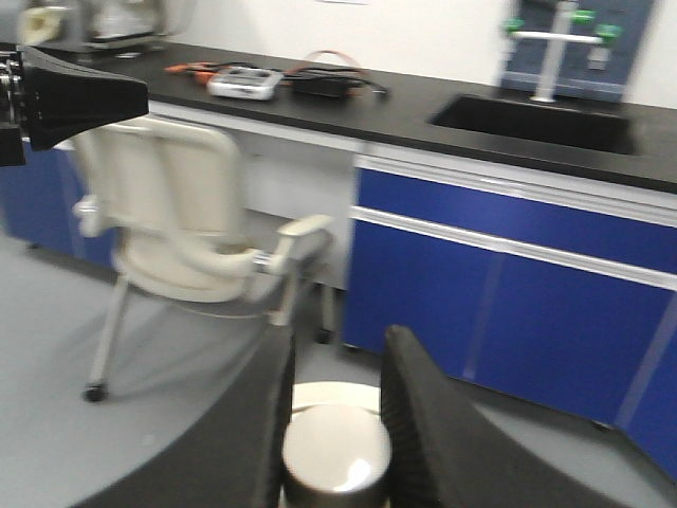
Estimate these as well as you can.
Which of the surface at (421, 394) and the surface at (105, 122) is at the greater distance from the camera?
the surface at (105, 122)
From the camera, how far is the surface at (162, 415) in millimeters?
1415 millimetres
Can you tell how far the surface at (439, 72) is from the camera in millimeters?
1853 millimetres
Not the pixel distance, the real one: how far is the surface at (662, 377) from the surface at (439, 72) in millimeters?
1177 millimetres
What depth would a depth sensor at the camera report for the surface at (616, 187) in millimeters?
1097 millimetres
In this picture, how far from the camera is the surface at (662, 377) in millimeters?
1221 millimetres
